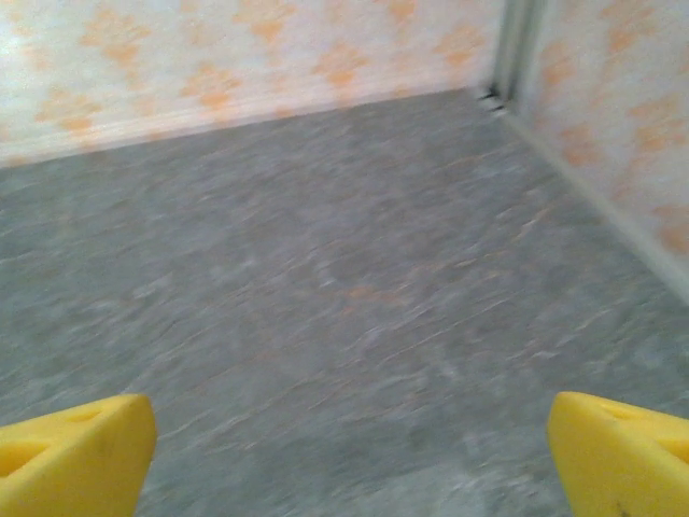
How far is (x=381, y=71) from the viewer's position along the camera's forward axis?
1.575 feet

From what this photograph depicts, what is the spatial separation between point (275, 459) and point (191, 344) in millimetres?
94

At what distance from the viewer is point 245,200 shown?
0.36 meters

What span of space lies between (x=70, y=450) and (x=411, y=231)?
0.28 meters

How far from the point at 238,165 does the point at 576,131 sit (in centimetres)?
35.3

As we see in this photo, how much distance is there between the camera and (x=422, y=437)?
0.719 feet

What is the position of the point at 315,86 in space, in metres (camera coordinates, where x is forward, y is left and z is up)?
(0.471, 0.037, 0.189)

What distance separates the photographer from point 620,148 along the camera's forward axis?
39.3 centimetres

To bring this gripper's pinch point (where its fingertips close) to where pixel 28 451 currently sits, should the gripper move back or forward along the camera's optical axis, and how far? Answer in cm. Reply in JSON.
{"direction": "back", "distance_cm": 2.3}

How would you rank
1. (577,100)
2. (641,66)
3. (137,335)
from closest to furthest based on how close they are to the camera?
(137,335), (641,66), (577,100)

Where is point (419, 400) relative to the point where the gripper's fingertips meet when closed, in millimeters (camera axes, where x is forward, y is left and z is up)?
(140, -39, -46)

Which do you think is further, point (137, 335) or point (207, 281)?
point (207, 281)

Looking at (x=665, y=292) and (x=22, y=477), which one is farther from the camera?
(x=665, y=292)

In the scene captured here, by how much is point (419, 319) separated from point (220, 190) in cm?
21.7

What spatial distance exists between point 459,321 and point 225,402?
149 millimetres

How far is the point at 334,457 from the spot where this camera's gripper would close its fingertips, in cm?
13.9

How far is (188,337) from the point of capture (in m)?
0.27

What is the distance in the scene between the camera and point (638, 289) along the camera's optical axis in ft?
0.91

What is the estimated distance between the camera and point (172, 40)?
404mm

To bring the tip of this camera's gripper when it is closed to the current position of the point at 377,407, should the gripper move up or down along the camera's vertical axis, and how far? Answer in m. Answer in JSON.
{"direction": "down", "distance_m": 0.049}

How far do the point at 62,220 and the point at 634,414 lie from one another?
0.41 meters

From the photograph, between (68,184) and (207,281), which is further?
(68,184)

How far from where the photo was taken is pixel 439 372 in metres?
0.24

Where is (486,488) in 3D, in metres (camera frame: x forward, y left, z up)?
(0.201, -0.066, -0.112)

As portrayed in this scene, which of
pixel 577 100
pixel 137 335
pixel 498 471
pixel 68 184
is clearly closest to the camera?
pixel 498 471

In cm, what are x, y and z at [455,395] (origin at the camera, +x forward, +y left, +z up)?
(23.4, -6.0, -7.9)

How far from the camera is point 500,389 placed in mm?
235
